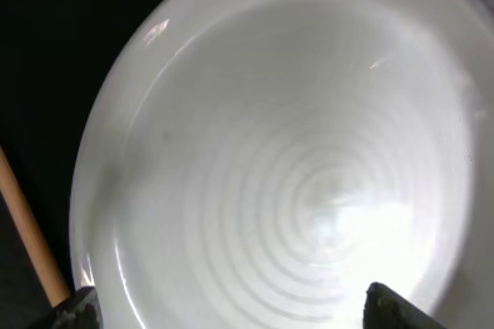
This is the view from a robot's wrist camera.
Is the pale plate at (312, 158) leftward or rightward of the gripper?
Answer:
right
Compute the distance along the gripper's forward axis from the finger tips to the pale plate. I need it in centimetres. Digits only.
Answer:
7
